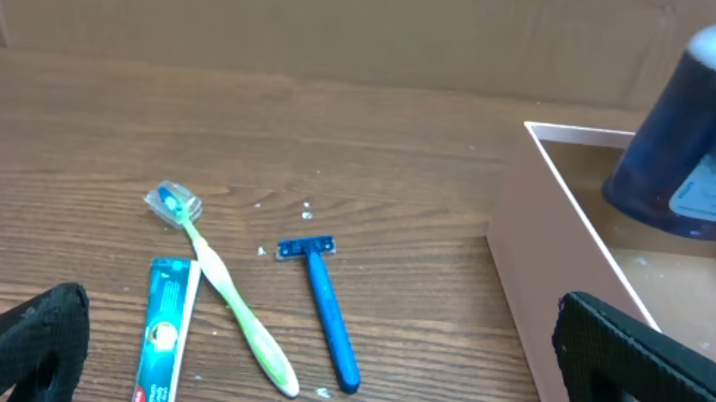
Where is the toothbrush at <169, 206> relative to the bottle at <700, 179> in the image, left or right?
left
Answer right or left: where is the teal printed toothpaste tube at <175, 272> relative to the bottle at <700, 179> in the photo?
left
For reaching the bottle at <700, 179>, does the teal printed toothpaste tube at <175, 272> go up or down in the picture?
up
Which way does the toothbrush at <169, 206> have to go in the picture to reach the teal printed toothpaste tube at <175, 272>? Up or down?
down
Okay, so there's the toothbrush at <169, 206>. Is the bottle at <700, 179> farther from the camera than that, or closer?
closer
